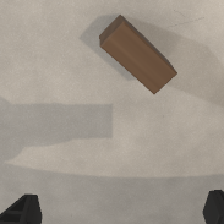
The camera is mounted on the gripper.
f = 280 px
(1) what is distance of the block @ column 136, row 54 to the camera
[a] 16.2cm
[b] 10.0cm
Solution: [a] 16.2cm
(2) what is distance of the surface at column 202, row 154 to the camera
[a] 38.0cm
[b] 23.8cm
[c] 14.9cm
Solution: [b] 23.8cm
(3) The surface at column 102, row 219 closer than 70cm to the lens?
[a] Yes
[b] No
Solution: [a] Yes
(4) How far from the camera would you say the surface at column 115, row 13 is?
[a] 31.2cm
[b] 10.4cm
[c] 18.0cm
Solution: [c] 18.0cm
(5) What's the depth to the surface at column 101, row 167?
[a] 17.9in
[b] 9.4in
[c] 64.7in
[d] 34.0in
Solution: [b] 9.4in
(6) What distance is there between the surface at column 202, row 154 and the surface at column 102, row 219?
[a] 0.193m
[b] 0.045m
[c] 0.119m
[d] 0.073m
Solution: [c] 0.119m
